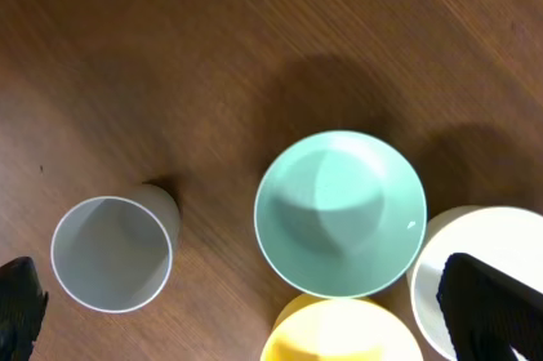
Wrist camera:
Question: Drawing a vertical divider line midway between the mint cup at (341,197) and the white cup at (118,232), which side of it is the white cup at (118,232) on, left or right?
Answer: Left.

Question: If the gripper visits the white cup at (118,232) and then comes home, is the outward part of the trip rightward as seen from the wrist camera?
Answer: No.

